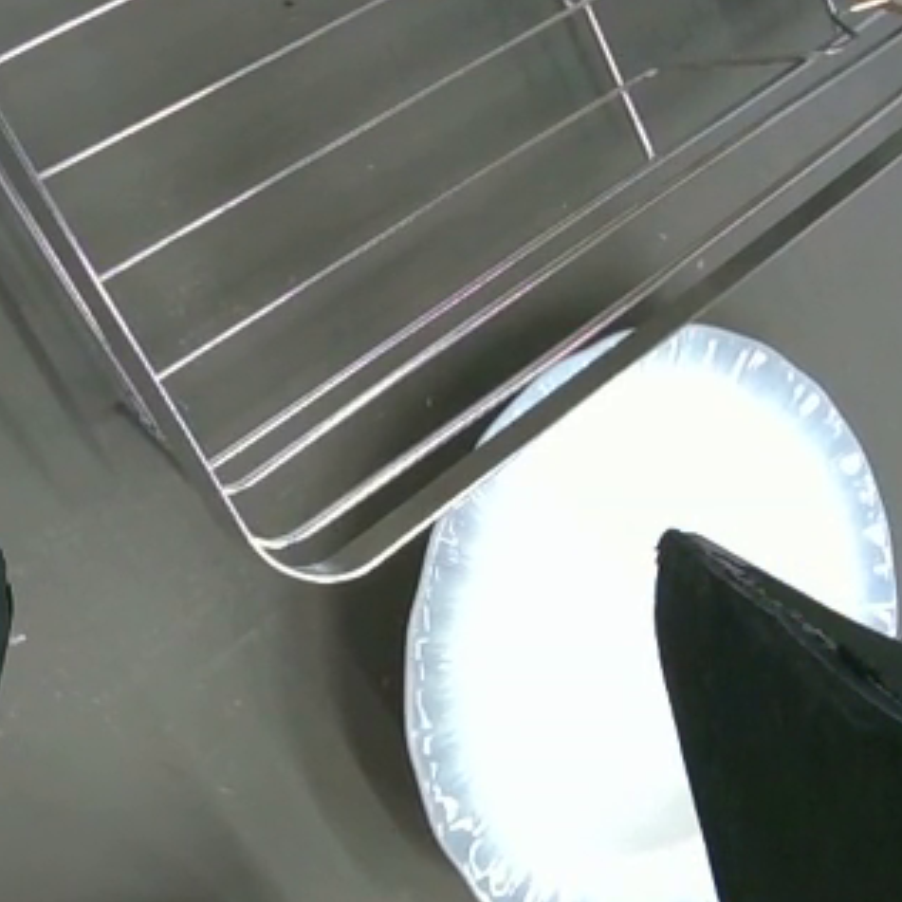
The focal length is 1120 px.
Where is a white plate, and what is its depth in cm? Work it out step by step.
Location: (542, 738)
Endpoints: (482, 899), (788, 362)
Size in the image = sqrt((788 - 482)**2 + (899 - 362)**2) = 618 px
Actual size ~ 20.4 cm
Depth = focal length * actual size / size in the image = 1120 * 20.4 / 618 = 37.0 cm
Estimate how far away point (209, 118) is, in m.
0.327
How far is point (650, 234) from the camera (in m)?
0.404
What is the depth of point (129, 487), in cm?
32.1
